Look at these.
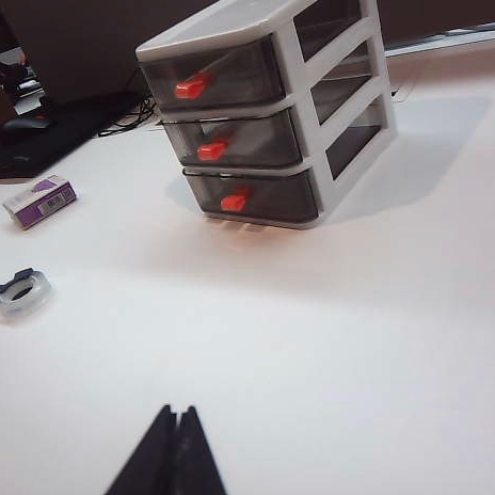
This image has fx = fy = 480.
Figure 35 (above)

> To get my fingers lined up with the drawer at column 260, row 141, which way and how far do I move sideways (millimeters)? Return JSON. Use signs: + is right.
{"right_mm": 29}
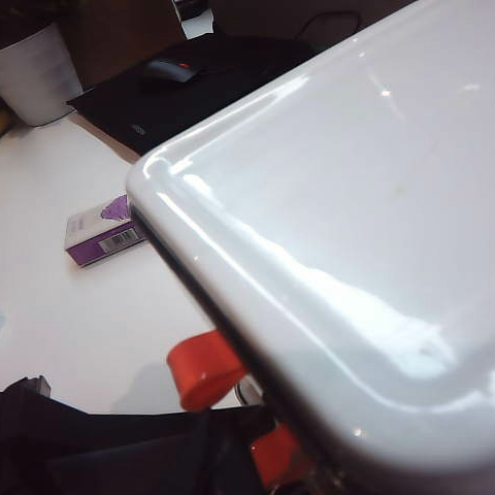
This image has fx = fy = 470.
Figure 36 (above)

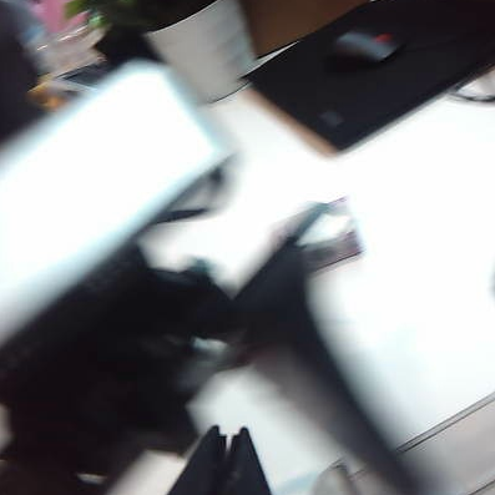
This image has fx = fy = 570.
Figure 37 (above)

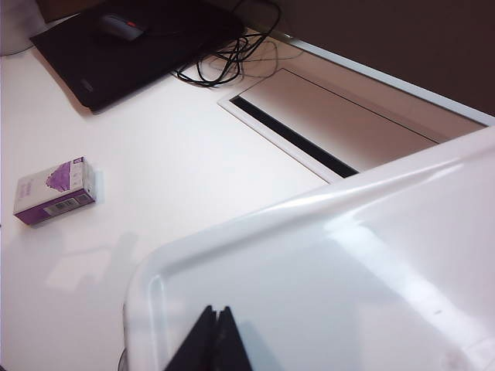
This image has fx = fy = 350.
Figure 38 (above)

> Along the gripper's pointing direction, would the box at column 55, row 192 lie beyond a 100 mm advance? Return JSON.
{"answer": true}
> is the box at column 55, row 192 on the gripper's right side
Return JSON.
{"answer": false}
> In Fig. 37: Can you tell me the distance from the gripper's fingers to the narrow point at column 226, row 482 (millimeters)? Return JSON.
{"answer_mm": 7}
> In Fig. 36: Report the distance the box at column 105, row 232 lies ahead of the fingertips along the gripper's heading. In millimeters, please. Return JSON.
{"answer_mm": 282}
